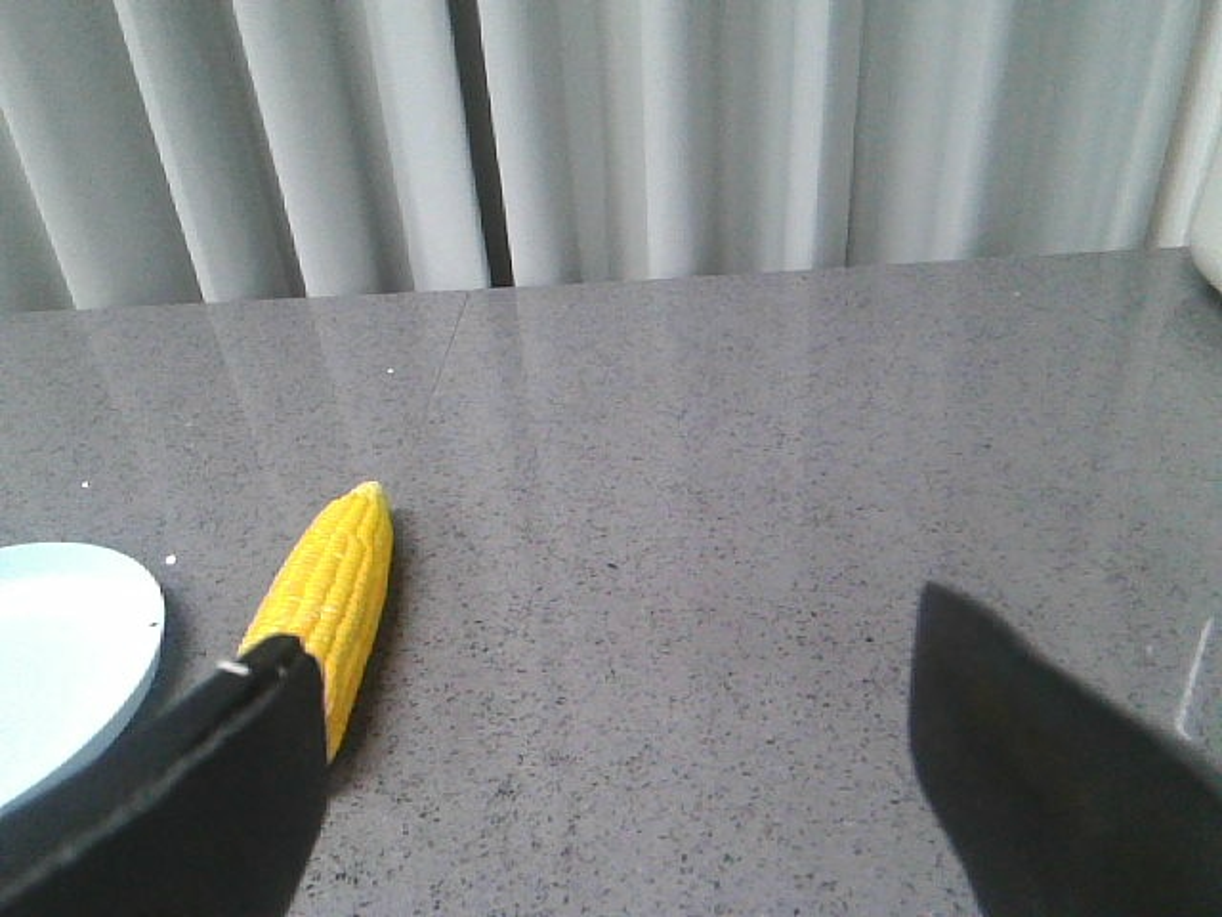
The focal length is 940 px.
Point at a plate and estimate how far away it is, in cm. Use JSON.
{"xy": [83, 610], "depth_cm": 45.8}
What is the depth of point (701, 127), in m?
0.72
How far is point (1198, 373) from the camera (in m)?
0.59
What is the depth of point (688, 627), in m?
0.43
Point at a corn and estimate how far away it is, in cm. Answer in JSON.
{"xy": [325, 600], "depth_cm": 39.0}
